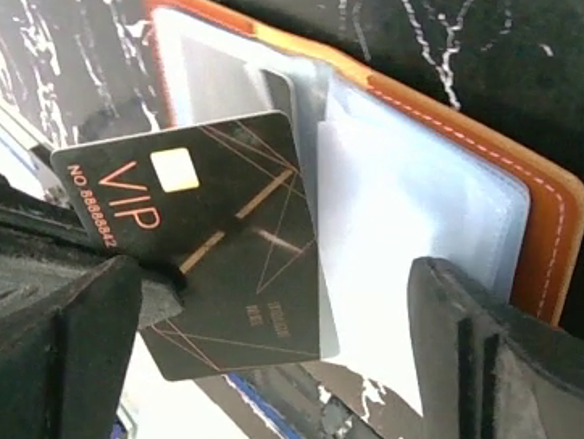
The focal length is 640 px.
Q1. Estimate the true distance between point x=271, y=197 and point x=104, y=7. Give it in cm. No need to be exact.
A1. 15 cm

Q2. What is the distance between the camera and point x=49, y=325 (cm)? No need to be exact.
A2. 10 cm

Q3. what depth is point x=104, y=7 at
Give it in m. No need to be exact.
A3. 0.26 m

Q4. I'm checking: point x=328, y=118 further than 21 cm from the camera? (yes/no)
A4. no

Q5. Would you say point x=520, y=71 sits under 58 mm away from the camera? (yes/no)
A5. no

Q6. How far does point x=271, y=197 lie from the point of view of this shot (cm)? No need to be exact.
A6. 15 cm

